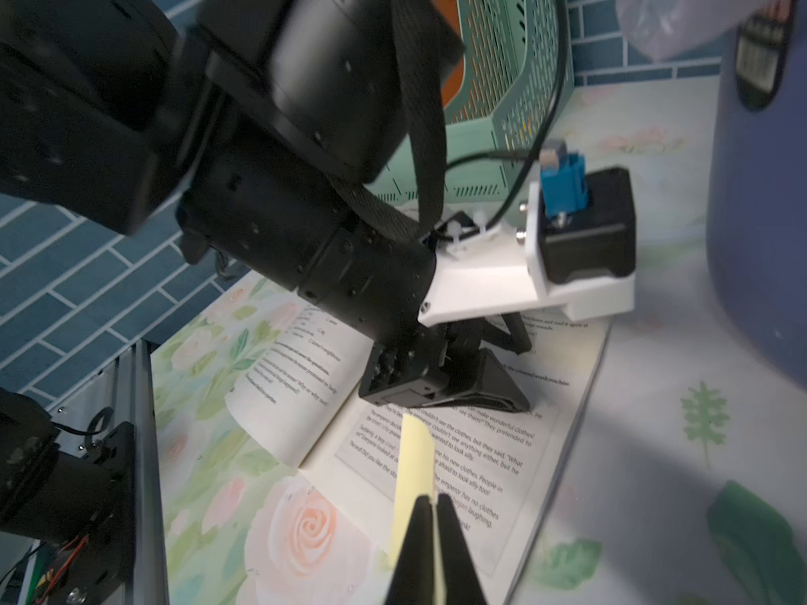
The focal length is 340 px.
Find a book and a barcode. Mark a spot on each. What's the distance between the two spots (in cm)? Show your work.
Book: at (293, 400), depth ≈ 26.4 cm
Barcode: at (755, 57), depth ≈ 12.0 cm
Gap across the image ≈ 26.2 cm
Depth gap = 26.4 − 12.0 = 14.4 cm
Distance = √(gap across the image² + depth gap²) = √(26.2² + 14.4²) = 29.9 cm
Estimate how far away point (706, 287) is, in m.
0.230
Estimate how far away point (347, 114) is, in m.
0.113
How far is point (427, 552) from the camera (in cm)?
7.2
